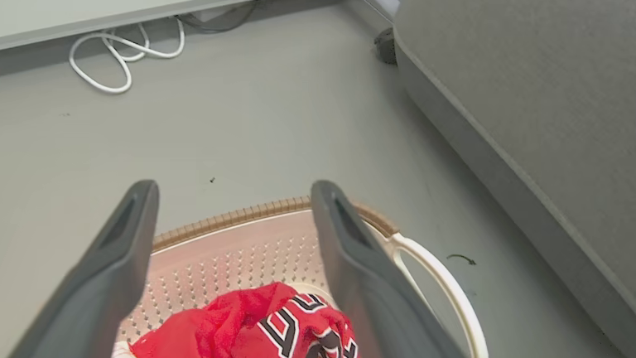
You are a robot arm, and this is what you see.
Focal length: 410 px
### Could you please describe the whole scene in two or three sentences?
Two dark gripper fingers reach over a light pink, perforated laundry basket with a tan rim, which holds red fabric with white and black markings. The basket is on a plain grey floor, with a grey upholstered piece of furniture on the right. A white cable lies coiled on the floor at the upper left, near the edge of a white surface.

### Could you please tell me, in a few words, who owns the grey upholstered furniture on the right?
I can't tell from the photo.

### Say how far the basket at pixel <233, 252> is from the spot at pixel <135, 345>. Answer in m. Just the number.
0.115

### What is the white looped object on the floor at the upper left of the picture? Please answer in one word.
Cable

### checking depth order, the spot at pixel <194, 50> or the basket at pixel <233, 252> nearer the camera?
basket at pixel <233, 252>

